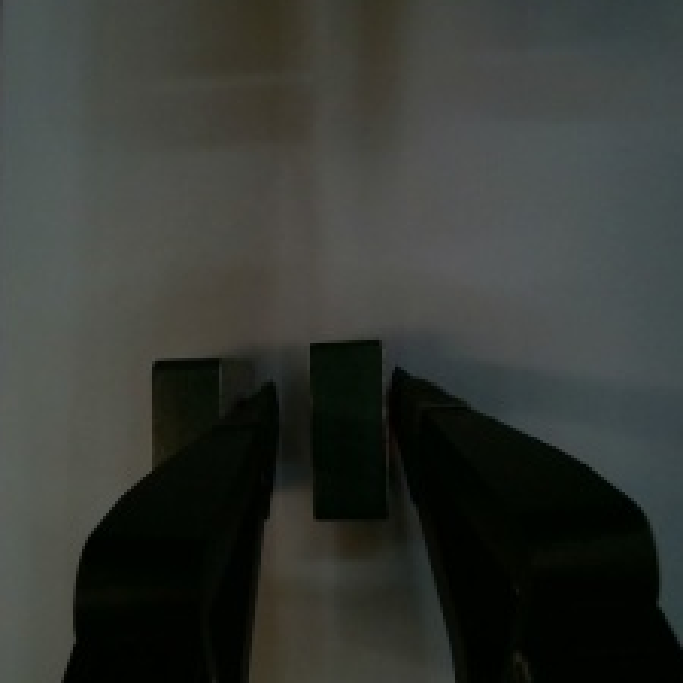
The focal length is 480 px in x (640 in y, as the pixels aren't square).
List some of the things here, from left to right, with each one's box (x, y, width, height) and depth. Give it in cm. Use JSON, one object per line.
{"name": "dark green block", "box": [152, 358, 100, 109], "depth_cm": 13.2}
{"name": "dark green block", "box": [310, 340, 79, 179], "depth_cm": 12.8}

